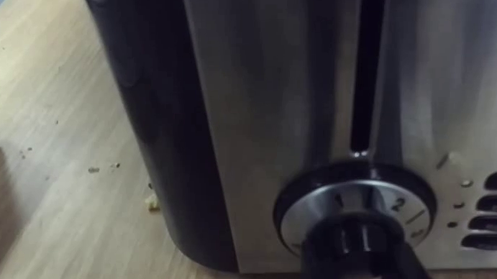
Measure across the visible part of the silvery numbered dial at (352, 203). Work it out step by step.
Real size ≈ 4.8 cm
Edges: (273, 210), (434, 197)
Size in the image = √((434 − 273)² + (210 − 197)²) = 162 px
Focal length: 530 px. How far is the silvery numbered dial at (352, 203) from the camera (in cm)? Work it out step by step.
Distance from the camera = focal length × real size ÷ size in the image = 530 × 4.8 ÷ 162 = 15.7 cm
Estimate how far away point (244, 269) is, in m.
0.20
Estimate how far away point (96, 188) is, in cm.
24.8
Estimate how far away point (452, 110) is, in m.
0.13
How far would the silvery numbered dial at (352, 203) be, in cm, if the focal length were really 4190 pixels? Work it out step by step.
Distance from the camera = focal length × real size ÷ size in the image = 4190 × 4.8 ÷ 162 = 124.1 cm
